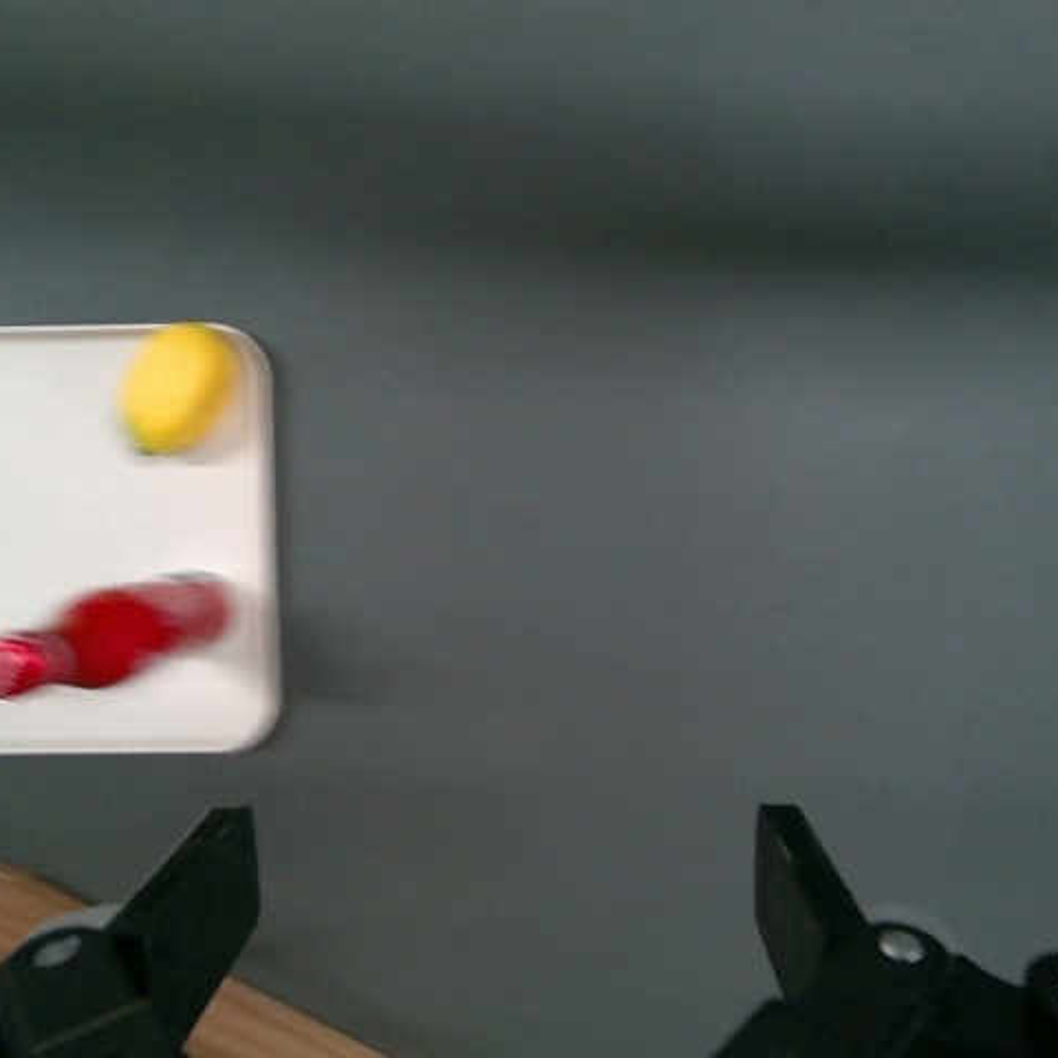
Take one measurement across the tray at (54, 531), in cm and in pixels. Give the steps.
True size ~ 27.2 cm
Opposite edges: (52, 328), (57, 753)
Size in pixels = sqrt((57 - 52)**2 + (753 - 328)**2) = 425 px
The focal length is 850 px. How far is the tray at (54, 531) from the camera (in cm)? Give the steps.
Distance from the camera = focal length * true size / size in pixels = 850 * 27.2 / 425 = 54.4 cm
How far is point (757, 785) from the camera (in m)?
0.544
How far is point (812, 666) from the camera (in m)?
0.544
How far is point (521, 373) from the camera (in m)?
0.541
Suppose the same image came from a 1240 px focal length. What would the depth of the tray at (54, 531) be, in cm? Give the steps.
Distance from the camera = focal length * true size / size in pixels = 1240 * 27.2 / 425 = 79.4 cm
